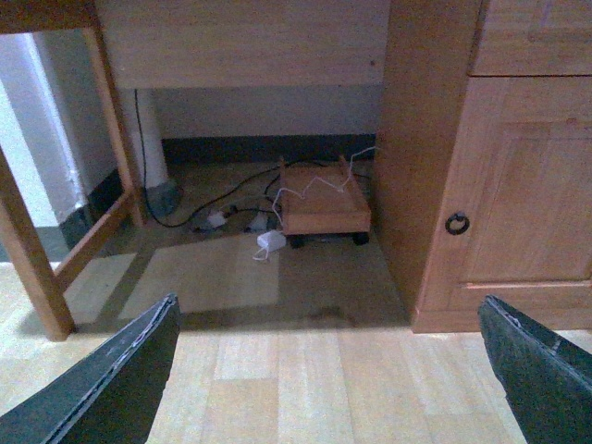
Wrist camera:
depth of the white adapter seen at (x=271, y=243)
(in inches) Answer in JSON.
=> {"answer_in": 42.2}
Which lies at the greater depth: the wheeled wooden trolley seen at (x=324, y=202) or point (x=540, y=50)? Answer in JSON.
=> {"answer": "wheeled wooden trolley seen at (x=324, y=202)"}
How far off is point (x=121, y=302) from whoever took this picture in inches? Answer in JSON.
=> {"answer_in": 35.3}
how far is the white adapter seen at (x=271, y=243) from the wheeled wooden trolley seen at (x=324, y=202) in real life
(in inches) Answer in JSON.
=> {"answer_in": 8.4}
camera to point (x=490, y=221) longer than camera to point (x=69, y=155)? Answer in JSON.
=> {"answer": false}
